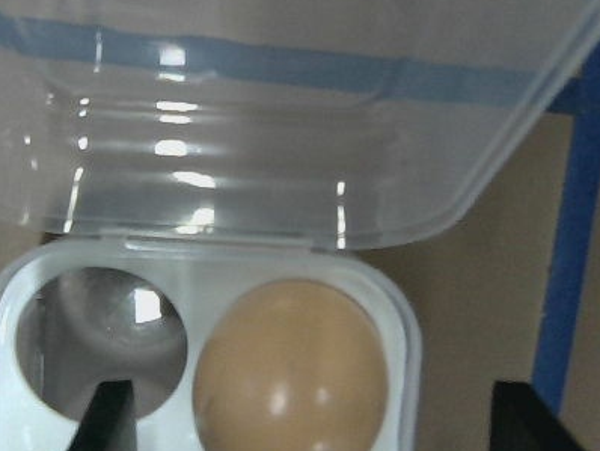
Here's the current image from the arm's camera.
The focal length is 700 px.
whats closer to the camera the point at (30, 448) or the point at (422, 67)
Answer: The point at (30, 448).
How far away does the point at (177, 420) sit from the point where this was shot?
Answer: 163 mm.
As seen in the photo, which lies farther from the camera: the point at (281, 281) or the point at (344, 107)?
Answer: The point at (344, 107).
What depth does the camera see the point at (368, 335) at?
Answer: 149 mm.
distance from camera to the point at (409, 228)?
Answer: 195 mm.
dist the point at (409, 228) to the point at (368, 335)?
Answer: 53 mm.
